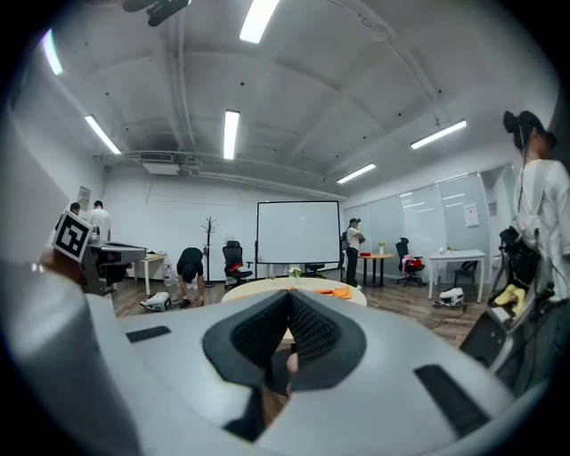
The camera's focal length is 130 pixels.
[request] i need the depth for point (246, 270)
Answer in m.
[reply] 2.849 metres
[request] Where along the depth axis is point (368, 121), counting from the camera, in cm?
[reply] 238.3 centimetres
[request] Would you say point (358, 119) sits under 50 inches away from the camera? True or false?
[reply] false
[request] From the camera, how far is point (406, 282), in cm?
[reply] 249.9 centimetres
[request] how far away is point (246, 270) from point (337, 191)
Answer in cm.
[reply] 434.5 centimetres
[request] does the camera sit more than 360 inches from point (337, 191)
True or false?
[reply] false
